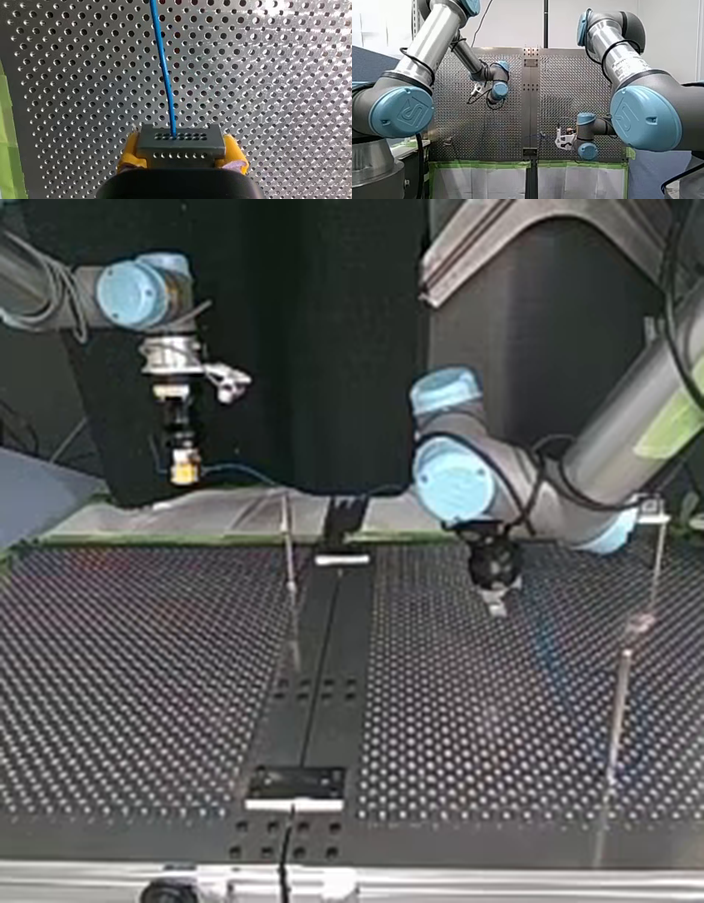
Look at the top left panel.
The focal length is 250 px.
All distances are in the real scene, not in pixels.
distance from the point at (216, 76) to the point at (105, 171) is roughly 0.23 metres
The actual distance between the point at (56, 49) and the point at (269, 46) is close to 0.28 metres.
The vector from the point at (95, 21) to the point at (87, 70) has a length of 0.07 metres.
